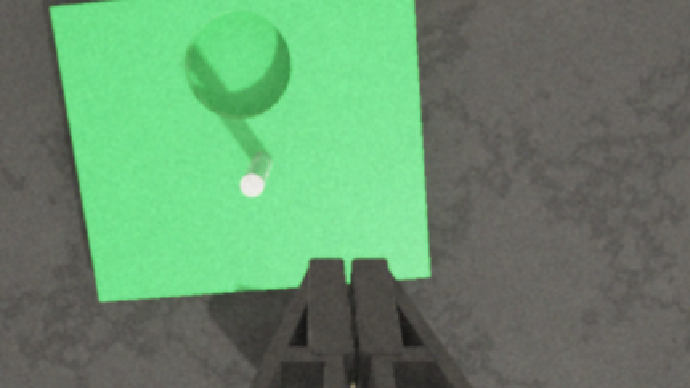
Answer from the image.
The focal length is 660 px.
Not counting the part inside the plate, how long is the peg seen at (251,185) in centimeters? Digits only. 5.4
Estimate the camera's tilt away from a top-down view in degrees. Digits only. 14
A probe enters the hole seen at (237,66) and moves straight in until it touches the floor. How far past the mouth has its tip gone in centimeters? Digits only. 1.4
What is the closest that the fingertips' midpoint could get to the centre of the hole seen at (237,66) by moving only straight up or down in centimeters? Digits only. 5.3
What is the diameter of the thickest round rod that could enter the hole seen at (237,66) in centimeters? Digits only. 5.4
